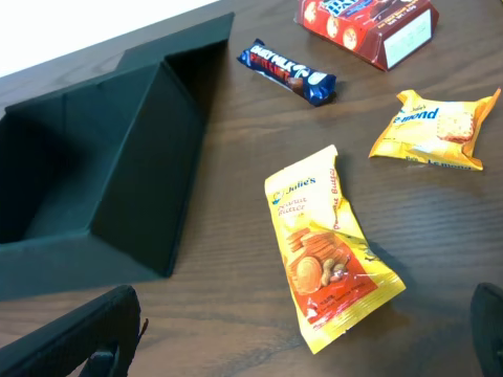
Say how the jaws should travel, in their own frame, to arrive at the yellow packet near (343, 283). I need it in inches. 1.0 inches right / 2.3 inches down / 3.2 inches forward
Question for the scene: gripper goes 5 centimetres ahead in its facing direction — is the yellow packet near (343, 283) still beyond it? yes
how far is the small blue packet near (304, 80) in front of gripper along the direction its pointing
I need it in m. about 0.254 metres
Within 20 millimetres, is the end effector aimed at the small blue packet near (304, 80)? no
